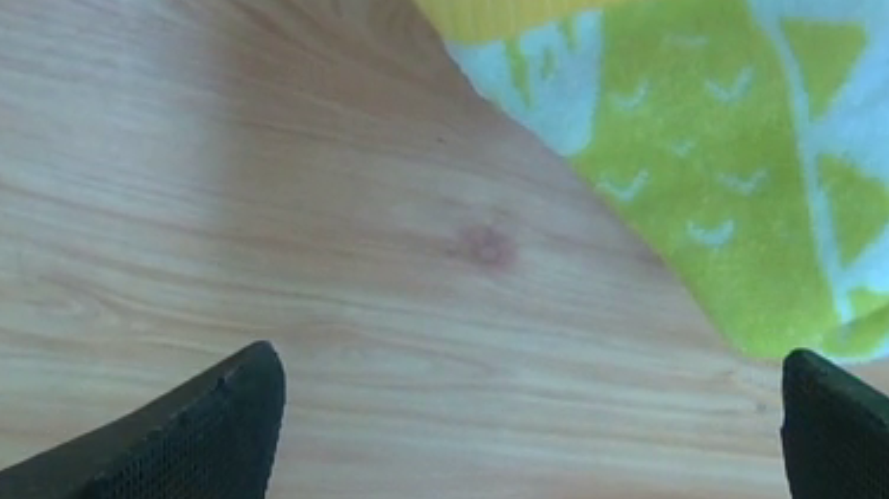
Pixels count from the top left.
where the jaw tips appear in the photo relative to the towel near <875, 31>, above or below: Below.
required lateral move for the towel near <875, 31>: Right.
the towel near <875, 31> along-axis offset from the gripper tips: 3 in.
